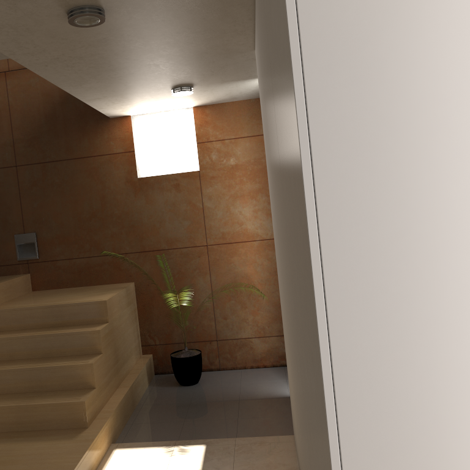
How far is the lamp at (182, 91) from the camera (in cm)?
431.4
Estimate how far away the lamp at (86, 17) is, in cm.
252.9
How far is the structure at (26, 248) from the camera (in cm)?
544.3
